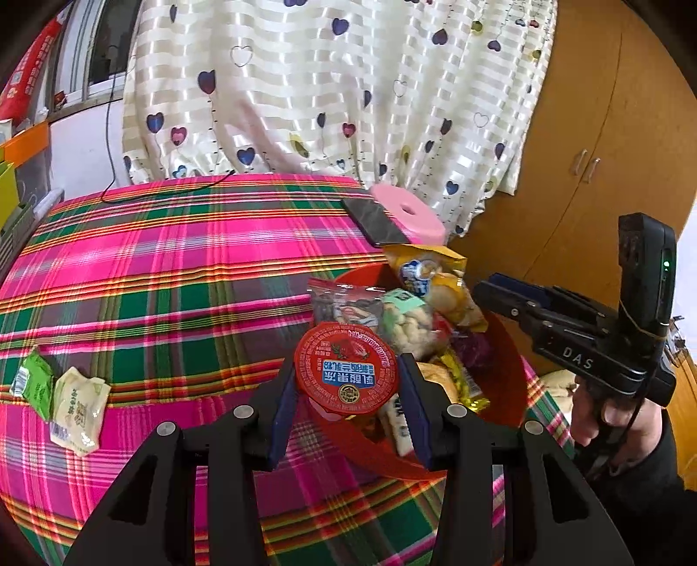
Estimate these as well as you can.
### Guess how far the pink plaid tablecloth near (174, 270) is from the lens.
27.6 centimeters

### Locate the red-lidded jelly cup with one point.
(347, 375)

### How far into the scene is the point at (538, 382), counting from the camera?
28.2 centimeters

